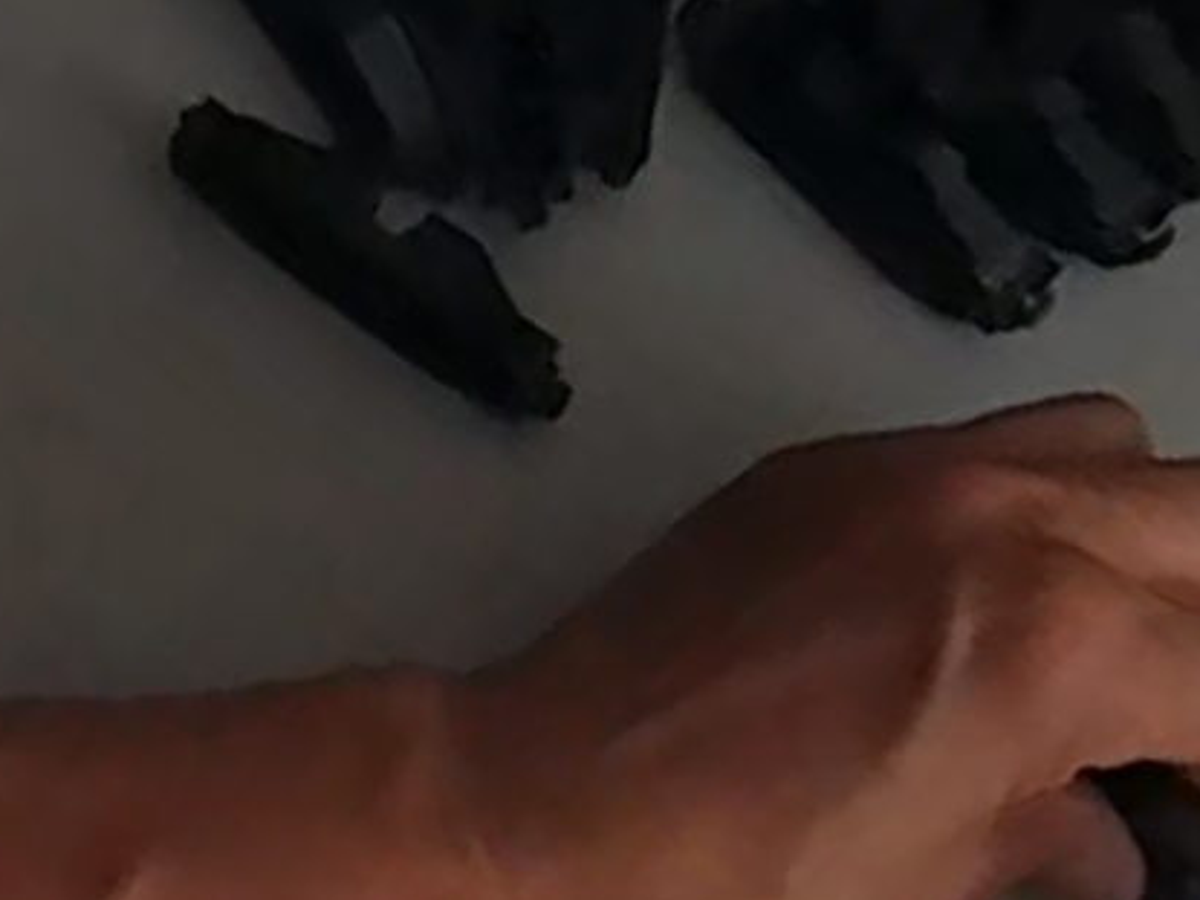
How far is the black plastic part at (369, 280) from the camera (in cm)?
34.2
